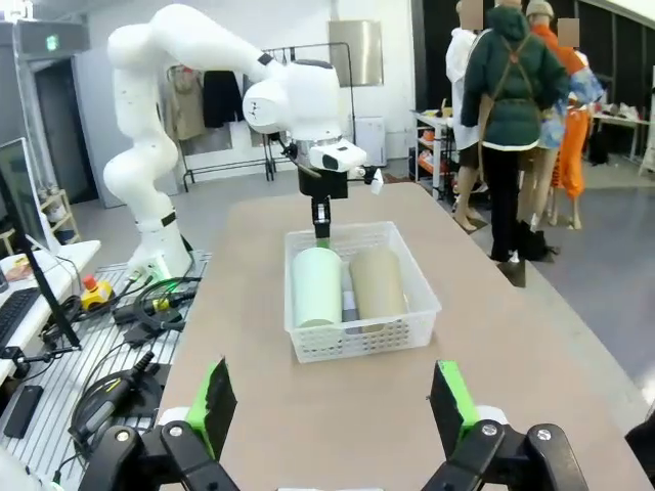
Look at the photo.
Who's farther from the camera here, the point at (399, 336) or the point at (332, 188)? Answer in a sentence.
Answer: The point at (332, 188) is farther.
hey which is further back, the point at (318, 21) or the basket at (358, 343)
Tell me briefly.
Answer: The point at (318, 21), I'd say.
Camera-wise, the point at (63, 388) or the point at (123, 235), which is closer? Answer in a sentence.
Answer: That's the point at (63, 388).
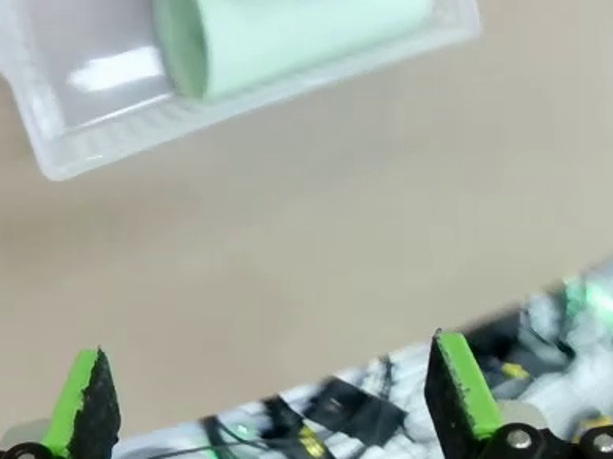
Who's farther from the camera here, the mint cup at (293, 19) or the point at (260, 390)? Answer in a sentence.
Answer: The point at (260, 390) is farther.
hey which is further back, the point at (96, 282) or the point at (52, 52)
Tell me briefly.
Answer: The point at (96, 282), I'd say.
Camera-wise, the point at (55, 294) or the point at (433, 117), which is closer? Answer in a sentence.
Answer: That's the point at (55, 294).
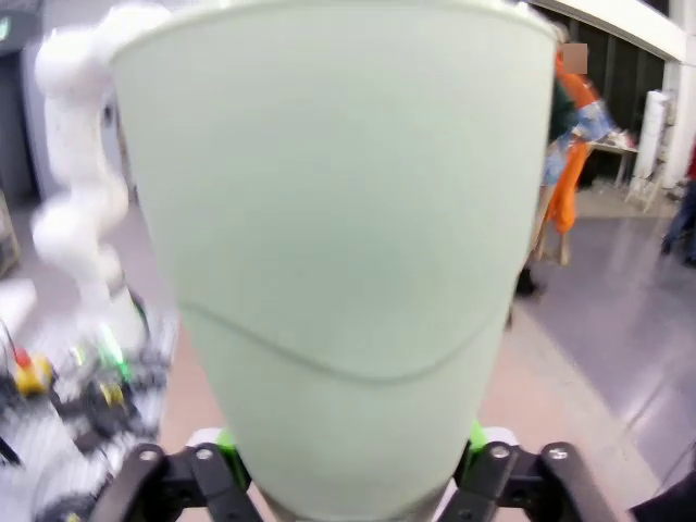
Who's farther from the camera here, the point at (556, 375) or the point at (101, 389)? Answer in a sentence.
Answer: The point at (556, 375) is farther.
hey which is further back, the point at (582, 386) or the point at (92, 485)
Tell me briefly.
Answer: The point at (582, 386), I'd say.
Camera-wise, the point at (581, 74) or the point at (606, 286), which is closer? Answer in a sentence.
Answer: That's the point at (581, 74).
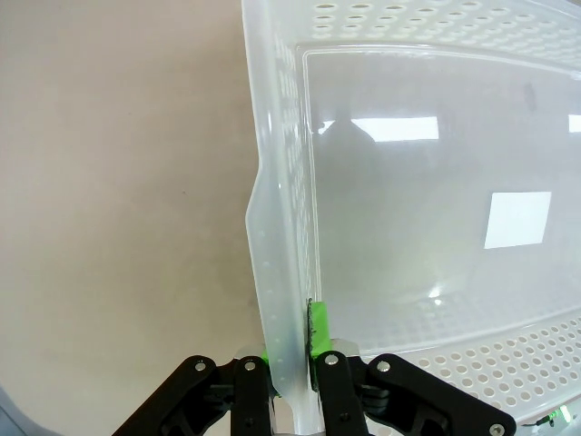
Who's farther from the camera here, the point at (339, 262) or the point at (316, 59)? Answer in a sentence.
Answer: The point at (339, 262) is farther.
hey which is further back, the point at (113, 65) or the point at (506, 322)
Tell me briefly.
Answer: The point at (506, 322), I'd say.
